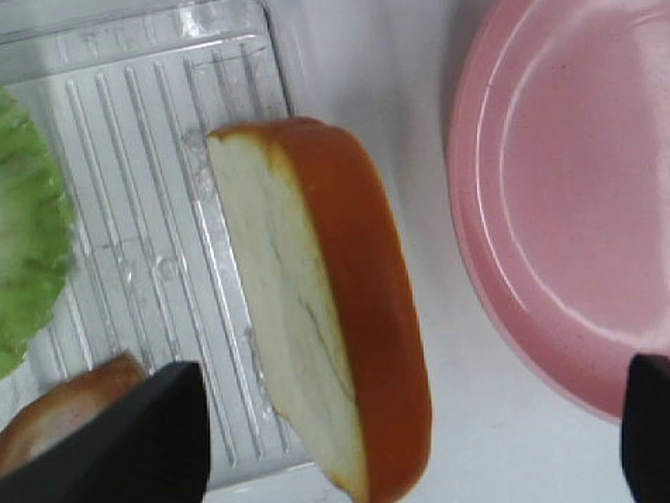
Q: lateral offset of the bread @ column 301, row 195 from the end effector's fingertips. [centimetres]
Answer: 2.4 centimetres left.
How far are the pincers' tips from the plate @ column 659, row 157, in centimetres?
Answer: 20.1 centimetres.
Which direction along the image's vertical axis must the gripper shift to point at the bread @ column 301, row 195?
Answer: Up.
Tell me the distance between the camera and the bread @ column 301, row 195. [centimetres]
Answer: 15.1 centimetres.
